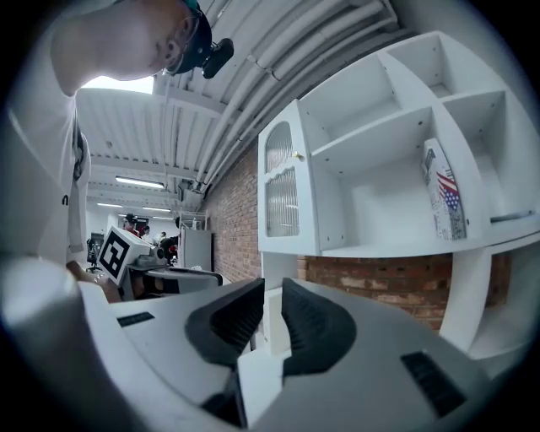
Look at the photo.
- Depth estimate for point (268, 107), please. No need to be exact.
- 0.98 m
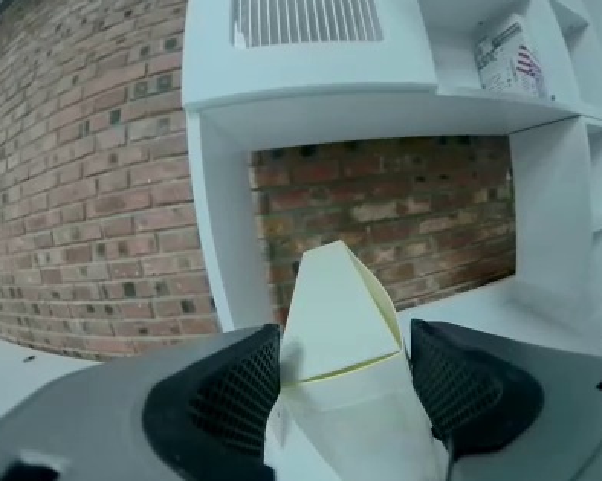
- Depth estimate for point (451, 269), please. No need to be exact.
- 0.59 m
